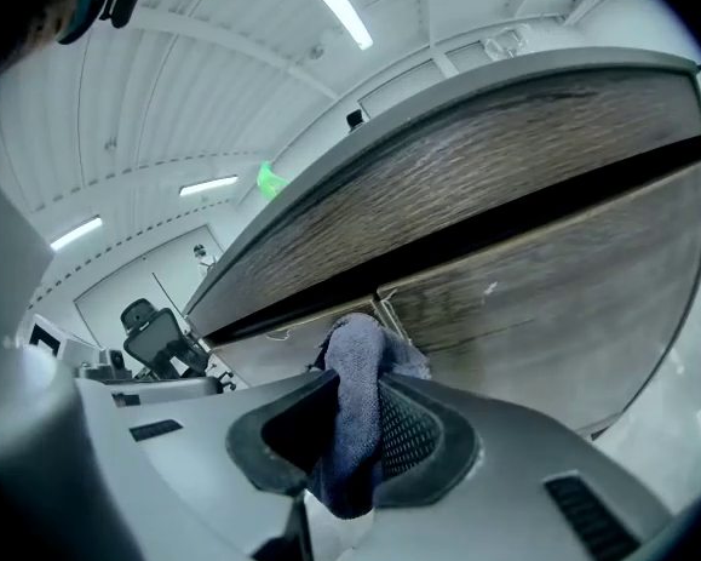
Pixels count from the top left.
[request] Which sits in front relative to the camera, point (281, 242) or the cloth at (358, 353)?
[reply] The cloth at (358, 353).
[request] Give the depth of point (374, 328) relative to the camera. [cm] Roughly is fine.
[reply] 11 centimetres.
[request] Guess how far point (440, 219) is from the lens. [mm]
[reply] 88 millimetres.
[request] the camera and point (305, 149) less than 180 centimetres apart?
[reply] No.
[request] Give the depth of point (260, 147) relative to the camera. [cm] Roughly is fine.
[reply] 300 centimetres.
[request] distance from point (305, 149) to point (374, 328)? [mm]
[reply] 4281 millimetres.
